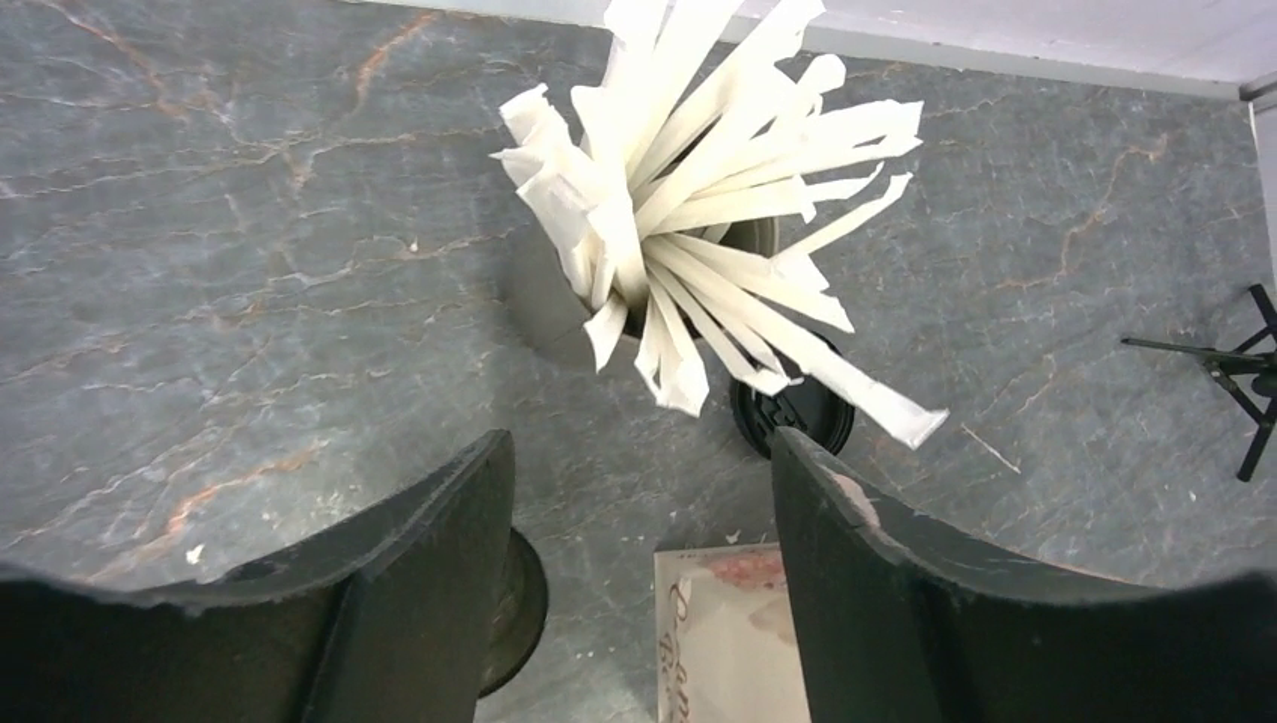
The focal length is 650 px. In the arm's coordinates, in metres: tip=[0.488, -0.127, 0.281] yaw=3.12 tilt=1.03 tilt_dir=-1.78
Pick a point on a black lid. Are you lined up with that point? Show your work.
Black lid: at (809, 410)
Spot straight below the gripper: (514, 445)
Offset right in the picture ≈ 0.201 m
Offset up in the picture ≈ 0.022 m
Picture right, in the arm's axes = (cos(yaw), sin(yaw)) = (cos(3.12), sin(3.12)) = (-1.000, 0.022)
Picture up, in the arm's axes = (-sin(yaw), cos(yaw)) = (-0.022, -1.000)
Move = offset right × picture right + offset up × picture up = 0.201 × (-1.000, 0.022) + 0.022 × (-0.022, -1.000) = (-0.201, -0.018) m
Target = tip + move = (0.488, -0.127) + (-0.201, -0.018) = (0.287, -0.145) m
Distance to move = √((-0.201)² + (-0.018)²) = 0.202 m
Lined up (within 0.02 m)? 0.202 ≥ 0.02, so no
